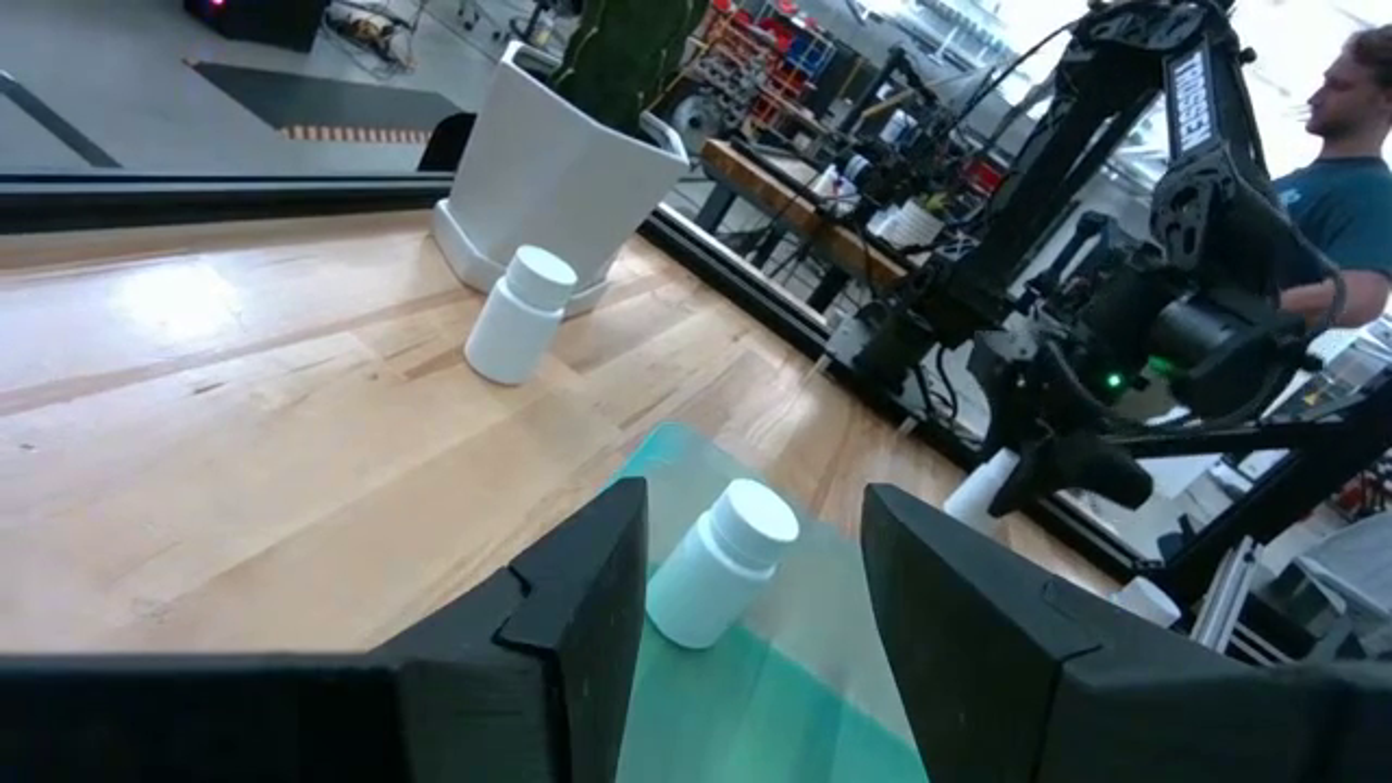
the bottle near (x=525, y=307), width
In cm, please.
3.9
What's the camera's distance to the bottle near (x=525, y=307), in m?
0.382
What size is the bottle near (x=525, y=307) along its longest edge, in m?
0.079
